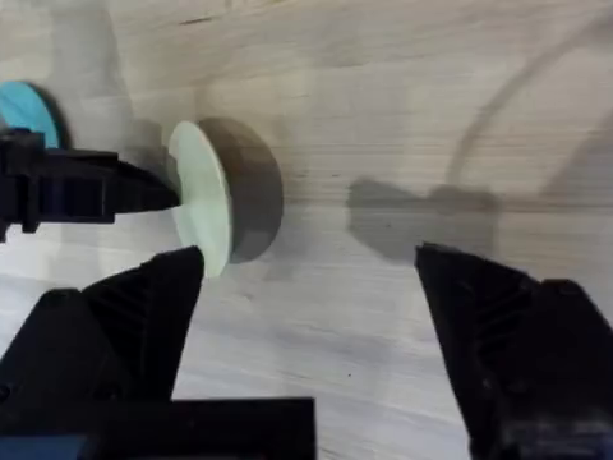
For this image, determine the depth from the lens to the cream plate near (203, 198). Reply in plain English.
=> That's 339 mm.
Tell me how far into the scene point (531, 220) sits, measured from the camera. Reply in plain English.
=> Roughly 264 mm.
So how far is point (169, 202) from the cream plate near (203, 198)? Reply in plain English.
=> Just about 40 mm.
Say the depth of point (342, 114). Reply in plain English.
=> About 302 mm from the camera.
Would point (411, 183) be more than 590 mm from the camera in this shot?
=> nope
